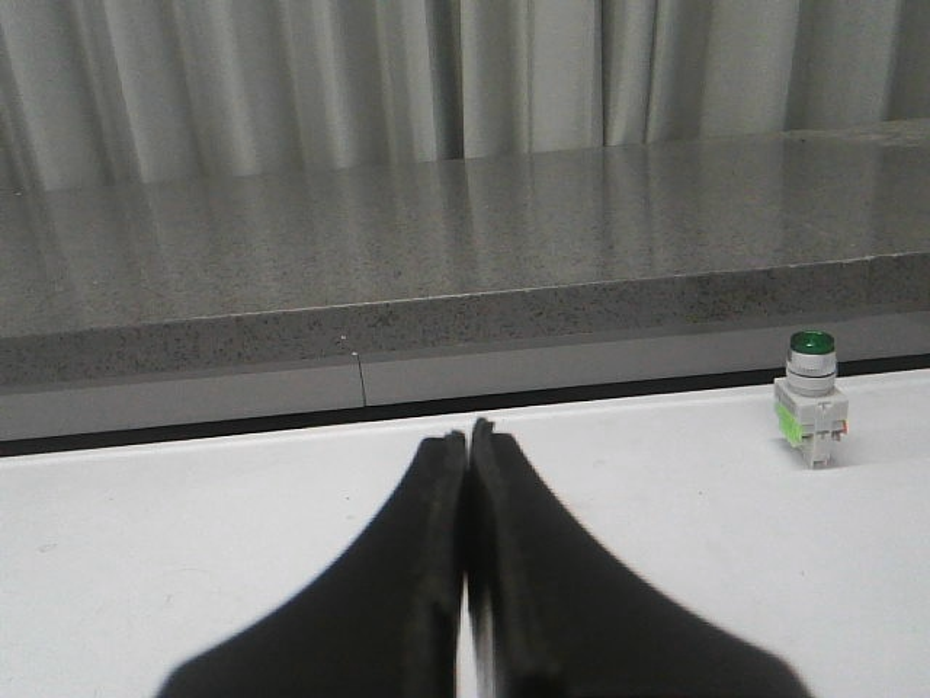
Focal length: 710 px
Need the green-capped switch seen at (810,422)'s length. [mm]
83
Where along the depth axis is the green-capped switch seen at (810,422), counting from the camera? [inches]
17.0
